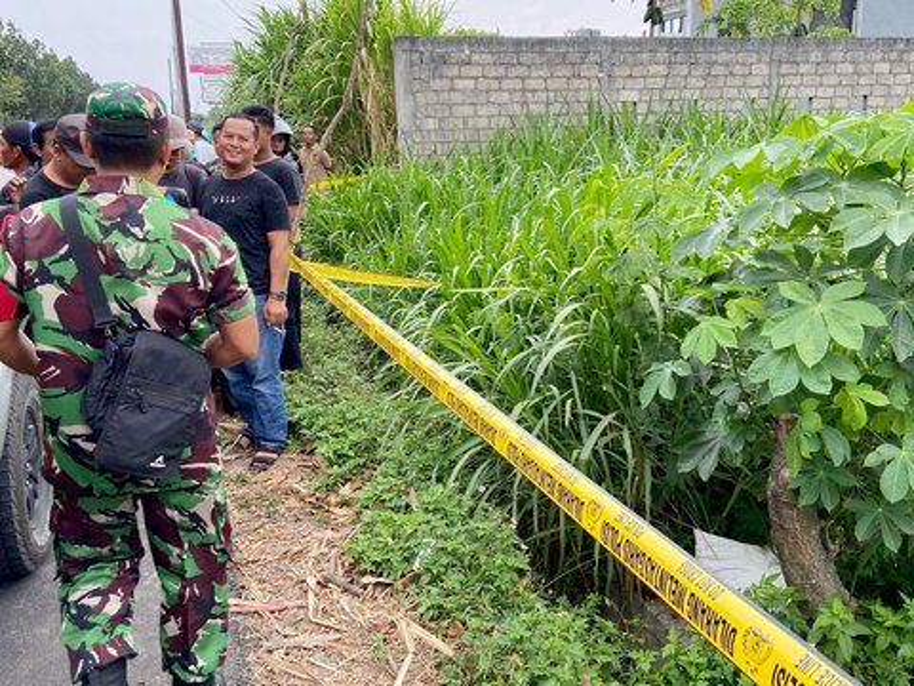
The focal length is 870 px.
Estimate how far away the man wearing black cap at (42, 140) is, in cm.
567.2
